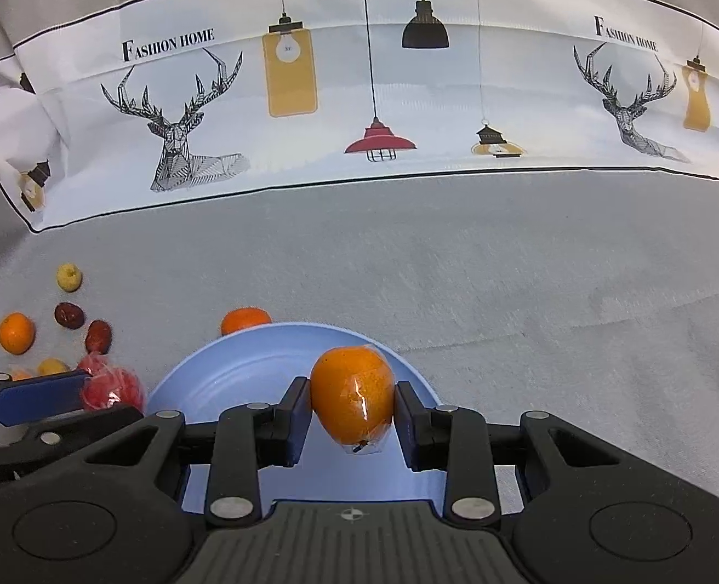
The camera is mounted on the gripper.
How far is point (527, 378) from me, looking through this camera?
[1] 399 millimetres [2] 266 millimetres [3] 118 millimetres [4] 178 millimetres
2
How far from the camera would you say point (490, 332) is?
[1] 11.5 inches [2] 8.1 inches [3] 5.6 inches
1
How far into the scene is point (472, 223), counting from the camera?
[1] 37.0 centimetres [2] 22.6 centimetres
1
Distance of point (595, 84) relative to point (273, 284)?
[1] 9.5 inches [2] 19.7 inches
2
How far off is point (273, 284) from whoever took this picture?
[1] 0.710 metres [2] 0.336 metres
2
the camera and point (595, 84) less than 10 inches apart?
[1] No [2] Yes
1
